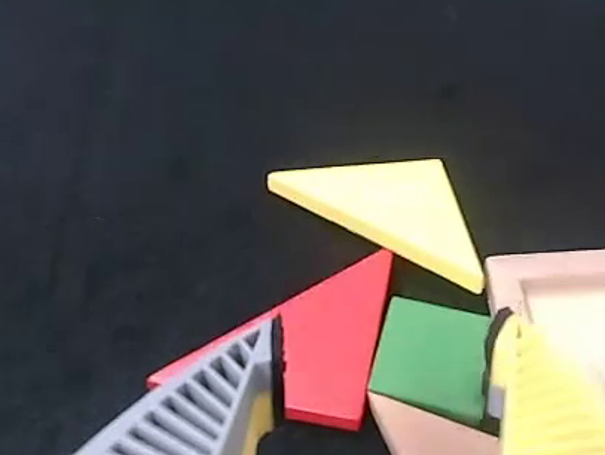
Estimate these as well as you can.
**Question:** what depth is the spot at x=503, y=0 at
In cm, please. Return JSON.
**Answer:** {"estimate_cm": 33.3}

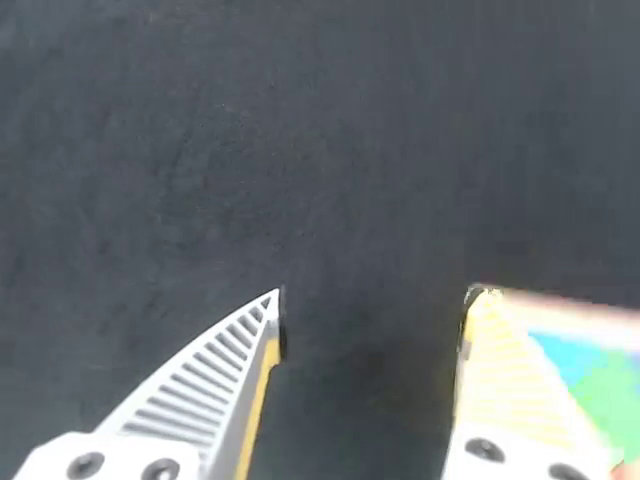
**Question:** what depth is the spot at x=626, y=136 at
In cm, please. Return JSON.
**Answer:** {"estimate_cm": 22.6}

